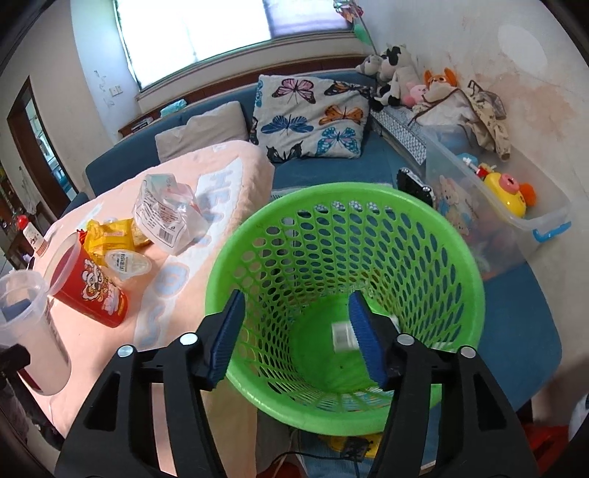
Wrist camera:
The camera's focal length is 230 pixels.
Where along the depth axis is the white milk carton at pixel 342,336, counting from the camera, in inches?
12.2

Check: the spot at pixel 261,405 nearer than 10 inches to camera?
Yes

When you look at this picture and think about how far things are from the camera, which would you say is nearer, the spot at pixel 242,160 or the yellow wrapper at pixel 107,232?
yellow wrapper at pixel 107,232

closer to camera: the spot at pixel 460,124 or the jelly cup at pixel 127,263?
jelly cup at pixel 127,263

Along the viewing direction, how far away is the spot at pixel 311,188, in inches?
11.2

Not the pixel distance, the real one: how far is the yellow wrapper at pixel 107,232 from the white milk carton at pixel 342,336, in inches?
15.4

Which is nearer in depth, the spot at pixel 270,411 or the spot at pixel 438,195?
spot at pixel 270,411

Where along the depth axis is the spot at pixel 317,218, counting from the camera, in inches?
12.2

